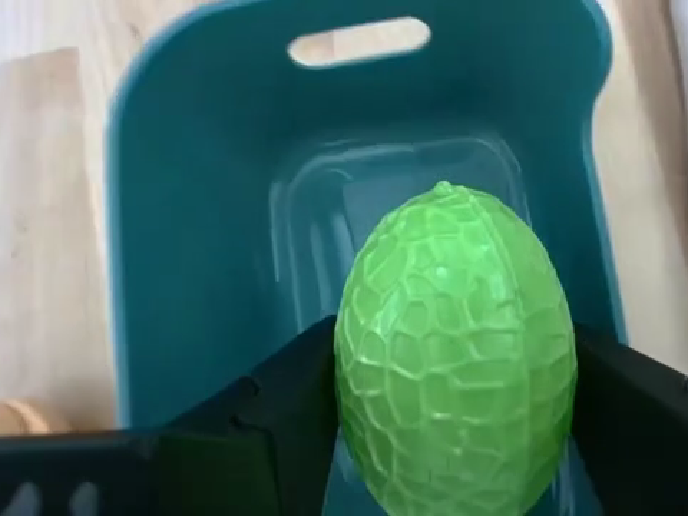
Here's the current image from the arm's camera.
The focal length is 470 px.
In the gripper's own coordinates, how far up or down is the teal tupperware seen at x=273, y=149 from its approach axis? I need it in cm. 4.0 cm up
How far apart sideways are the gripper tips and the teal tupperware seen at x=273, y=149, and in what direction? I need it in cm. 5.2 cm to the left
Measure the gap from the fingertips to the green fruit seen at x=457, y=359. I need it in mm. 37 mm
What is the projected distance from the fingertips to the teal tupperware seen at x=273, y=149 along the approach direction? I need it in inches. 1.7 in
